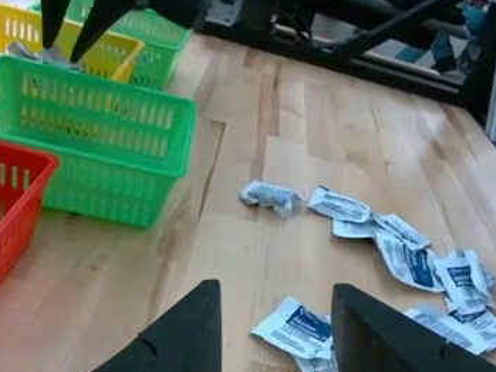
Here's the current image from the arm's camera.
If the white printed packet at (329, 202) slid straight toward the gripper, which way would it move across this image, left or right?
A) right
B) left
B) left
Would taping a card over the left half of the image leave the green bin at (114, 125) mostly uncovered?
A) no
B) yes
A) no
Which way should a virtual pan shift the view, right or left, so that the white printed packet at (329, 202) drifts toward the edge?
A) left
B) right
A) left
